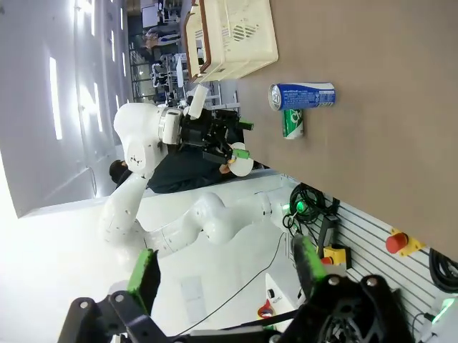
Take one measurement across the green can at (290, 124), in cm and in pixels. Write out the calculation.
Real size: about 5.0 cm
Opposite edges: (283, 124), (303, 124)
Size in the image = 303 - 283 = 20 px
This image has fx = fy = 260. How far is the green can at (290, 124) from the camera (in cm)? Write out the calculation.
Depth = focal length * real size / size in the image = 260 * 5.0 / 20 = 65.0 cm
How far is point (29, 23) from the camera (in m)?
1.93
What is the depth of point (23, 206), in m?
1.86
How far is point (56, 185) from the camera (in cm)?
260.3
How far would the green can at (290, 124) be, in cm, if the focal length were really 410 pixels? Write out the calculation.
Depth = focal length * real size / size in the image = 410 * 5.0 / 20 = 102.5 cm
